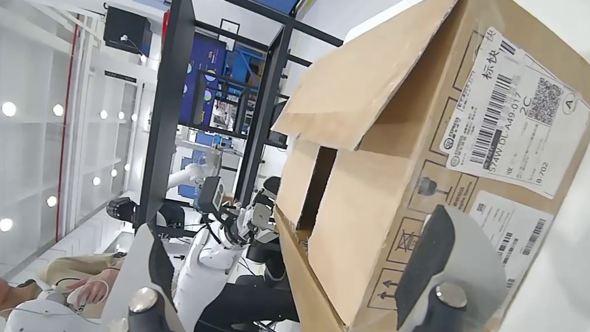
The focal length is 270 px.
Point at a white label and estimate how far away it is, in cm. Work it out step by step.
Position in the image: (517, 125)
Edge pixels: (495, 179), (541, 65)
Apparent size = sqrt((541 - 495)^2 + (179 - 65)^2) = 123 px
Actual size: about 8.0 cm
Depth = focal length * actual size / apparent size = 270 * 8.0 / 123 = 17.6 cm
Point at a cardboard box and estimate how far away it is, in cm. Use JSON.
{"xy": [433, 109], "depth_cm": 15.6}
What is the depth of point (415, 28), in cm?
16.3
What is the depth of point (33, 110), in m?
4.11
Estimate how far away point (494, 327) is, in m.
0.24
